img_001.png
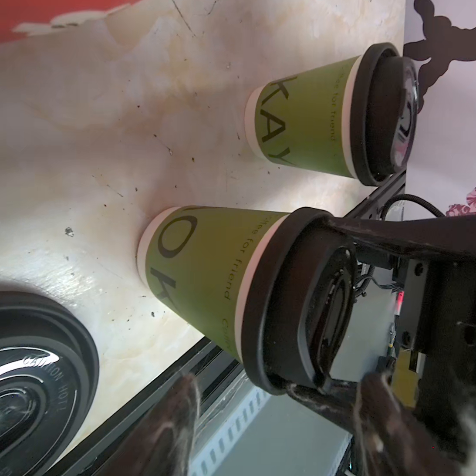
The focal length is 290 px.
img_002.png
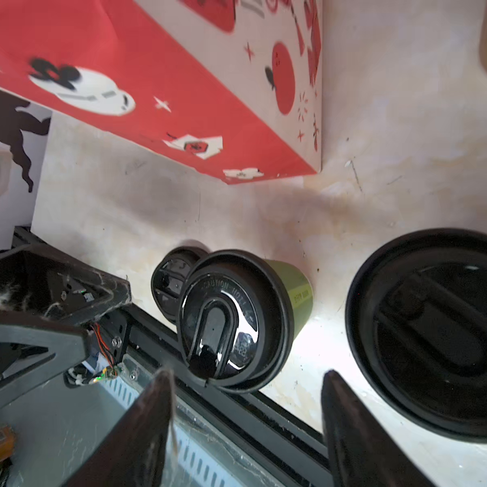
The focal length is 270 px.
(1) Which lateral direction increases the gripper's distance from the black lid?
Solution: Left.
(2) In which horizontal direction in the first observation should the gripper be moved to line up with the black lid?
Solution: Right.
